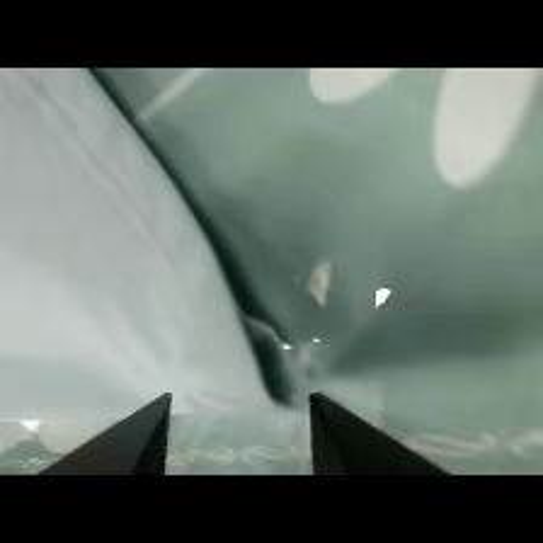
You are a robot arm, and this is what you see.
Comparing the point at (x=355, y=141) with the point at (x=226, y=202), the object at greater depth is the point at (x=226, y=202).
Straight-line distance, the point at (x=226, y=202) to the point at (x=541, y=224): 8 cm.
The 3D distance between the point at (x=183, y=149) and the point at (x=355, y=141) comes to 5 cm.
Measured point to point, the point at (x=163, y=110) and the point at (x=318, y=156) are 4 cm apart.
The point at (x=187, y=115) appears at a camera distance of 14 cm.
